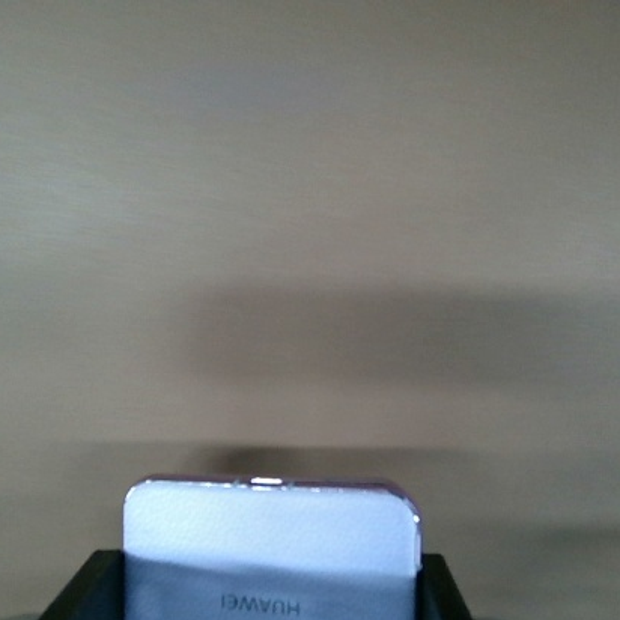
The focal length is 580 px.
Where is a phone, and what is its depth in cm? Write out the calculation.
Location: (270, 587)
Opposite edges: (126, 598), (415, 601)
Span in the image = sqrt((415 - 126)^2 + (601 - 598)^2) = 289 px
Actual span: about 7.2 cm
Distance = focal length * actual span / span in the image = 580 * 7.2 / 289 = 14.4 cm
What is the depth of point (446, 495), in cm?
19.9
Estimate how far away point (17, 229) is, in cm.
18.0
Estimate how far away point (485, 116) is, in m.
0.180
